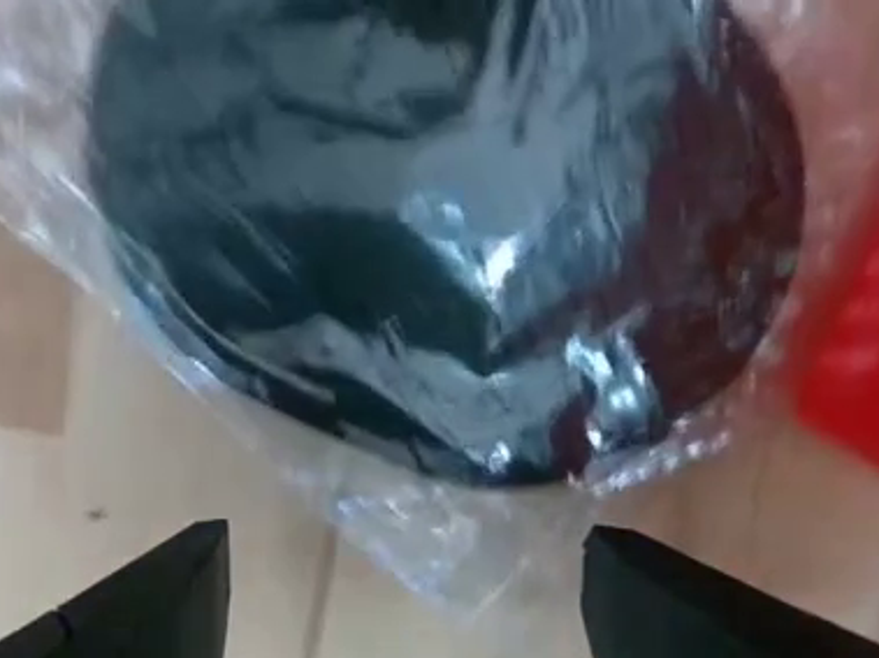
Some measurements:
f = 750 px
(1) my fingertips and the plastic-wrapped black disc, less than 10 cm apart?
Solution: yes
